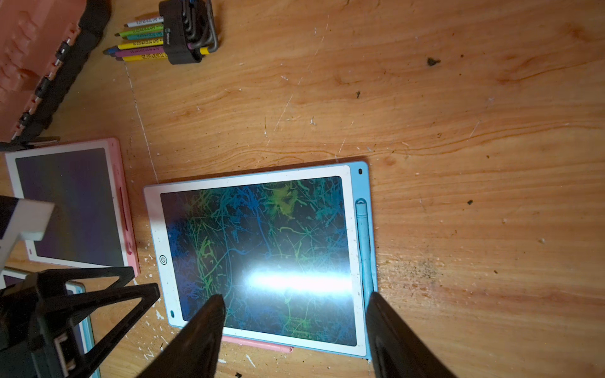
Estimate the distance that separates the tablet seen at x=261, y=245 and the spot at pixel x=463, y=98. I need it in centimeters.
22.5

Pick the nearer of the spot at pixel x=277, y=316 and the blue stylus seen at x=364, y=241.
blue stylus seen at x=364, y=241

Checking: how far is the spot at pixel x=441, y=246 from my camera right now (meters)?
0.184

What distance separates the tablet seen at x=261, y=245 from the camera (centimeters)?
23.9

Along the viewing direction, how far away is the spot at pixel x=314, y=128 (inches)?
8.1

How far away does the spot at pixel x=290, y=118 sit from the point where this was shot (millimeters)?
212

